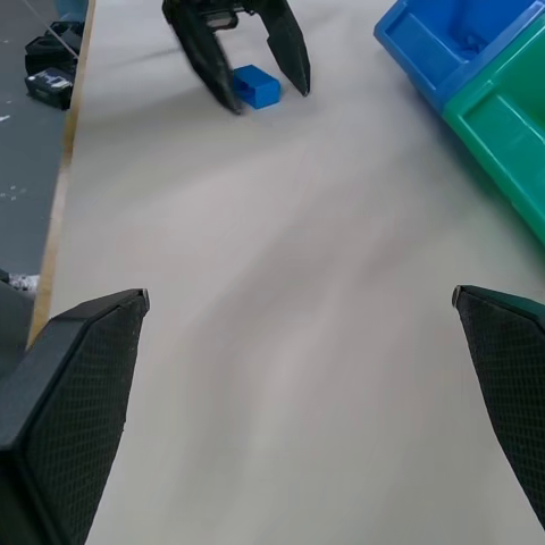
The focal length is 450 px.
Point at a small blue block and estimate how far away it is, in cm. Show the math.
Location: (257, 87)
Opposite edges: (246, 101), (265, 73)
Span in the image = sqrt((265 - 246)^2 + (101 - 73)^2) = 34 px
Actual span: about 2.3 cm
Distance = focal length * actual span / span in the image = 450 * 2.3 / 34 = 30.4 cm
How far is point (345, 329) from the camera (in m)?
0.189
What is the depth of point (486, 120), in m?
0.230
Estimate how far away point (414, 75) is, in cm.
28.2
